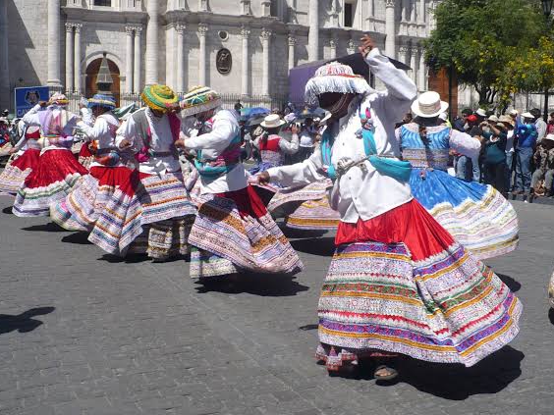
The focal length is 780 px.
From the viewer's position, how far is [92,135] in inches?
390

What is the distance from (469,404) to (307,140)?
50.3ft

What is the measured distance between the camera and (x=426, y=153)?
7.91 meters

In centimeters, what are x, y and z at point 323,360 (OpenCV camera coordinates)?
(30, 99, 503)

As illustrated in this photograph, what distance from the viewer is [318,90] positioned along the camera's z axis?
4922 mm

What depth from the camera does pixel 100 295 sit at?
7.12 meters

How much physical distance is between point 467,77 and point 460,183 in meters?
28.1

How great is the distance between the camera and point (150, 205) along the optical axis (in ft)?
28.2

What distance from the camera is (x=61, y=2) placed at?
3616 cm

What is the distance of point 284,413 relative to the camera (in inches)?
165

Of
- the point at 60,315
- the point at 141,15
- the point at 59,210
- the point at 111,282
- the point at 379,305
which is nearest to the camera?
the point at 379,305

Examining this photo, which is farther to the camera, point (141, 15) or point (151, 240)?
point (141, 15)

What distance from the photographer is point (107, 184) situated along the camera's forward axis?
966 cm

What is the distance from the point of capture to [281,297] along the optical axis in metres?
7.06

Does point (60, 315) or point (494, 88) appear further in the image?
point (494, 88)

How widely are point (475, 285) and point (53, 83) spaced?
33.7 m

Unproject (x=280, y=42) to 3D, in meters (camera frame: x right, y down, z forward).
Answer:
(0.18, -8.85, 41.98)

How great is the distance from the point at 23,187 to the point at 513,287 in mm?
7634

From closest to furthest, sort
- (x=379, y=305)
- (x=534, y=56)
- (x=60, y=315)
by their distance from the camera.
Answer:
(x=379, y=305), (x=60, y=315), (x=534, y=56)

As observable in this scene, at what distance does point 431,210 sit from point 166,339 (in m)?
3.14

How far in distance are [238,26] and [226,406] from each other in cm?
3719

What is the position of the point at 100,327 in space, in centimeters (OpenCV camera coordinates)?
(-136, 92, 598)

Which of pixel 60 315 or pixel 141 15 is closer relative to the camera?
pixel 60 315
